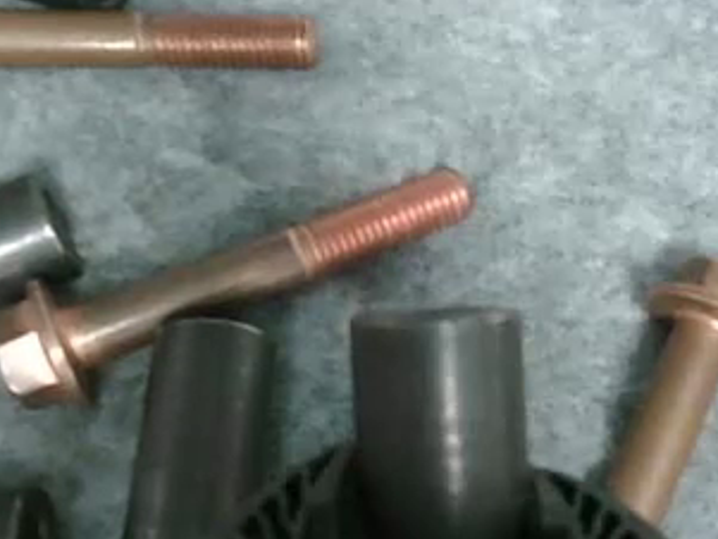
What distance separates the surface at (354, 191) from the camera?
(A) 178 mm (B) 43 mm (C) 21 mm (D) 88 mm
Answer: A
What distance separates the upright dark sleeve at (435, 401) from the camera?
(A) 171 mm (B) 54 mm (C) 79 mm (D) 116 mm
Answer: D
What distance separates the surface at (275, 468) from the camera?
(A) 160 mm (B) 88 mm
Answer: A
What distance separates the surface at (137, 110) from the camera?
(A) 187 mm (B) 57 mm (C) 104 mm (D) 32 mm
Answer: A
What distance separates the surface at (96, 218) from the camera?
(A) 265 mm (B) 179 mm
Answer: B
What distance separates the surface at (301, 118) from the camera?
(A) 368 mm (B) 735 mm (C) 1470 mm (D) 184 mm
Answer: D
